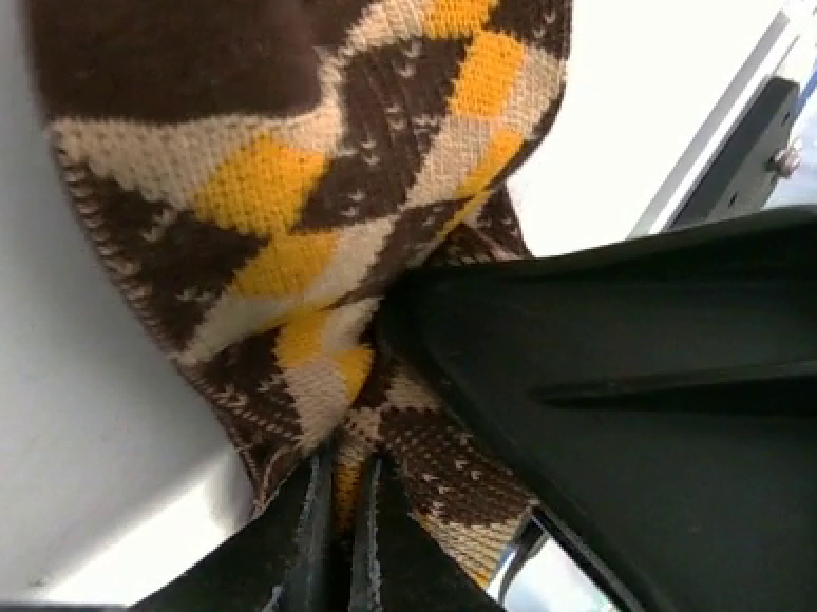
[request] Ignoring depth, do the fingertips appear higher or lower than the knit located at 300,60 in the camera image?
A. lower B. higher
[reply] A
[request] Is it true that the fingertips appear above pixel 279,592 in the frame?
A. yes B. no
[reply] A
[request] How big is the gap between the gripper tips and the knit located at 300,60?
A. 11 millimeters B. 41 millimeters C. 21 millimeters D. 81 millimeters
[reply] D
